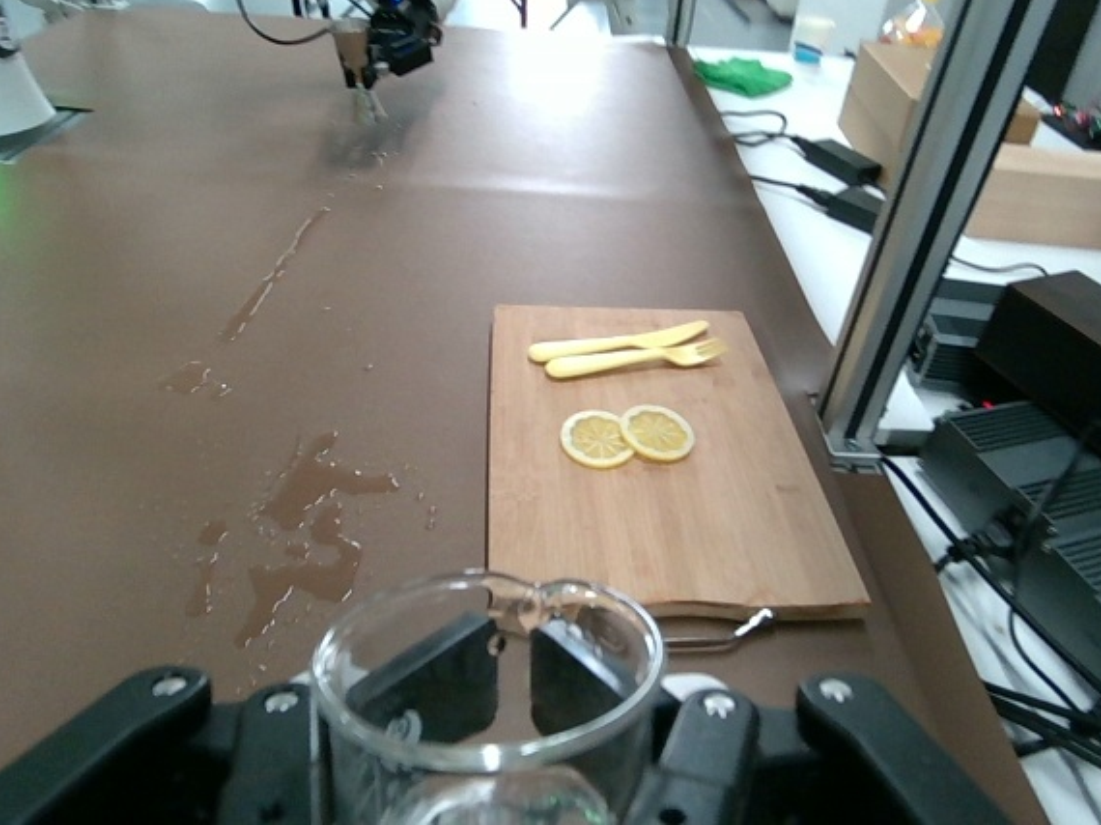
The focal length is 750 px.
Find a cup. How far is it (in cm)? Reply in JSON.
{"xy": [485, 698], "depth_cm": 13.1}
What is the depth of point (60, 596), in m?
0.45
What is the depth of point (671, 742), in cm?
10.3
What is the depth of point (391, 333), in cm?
68.6
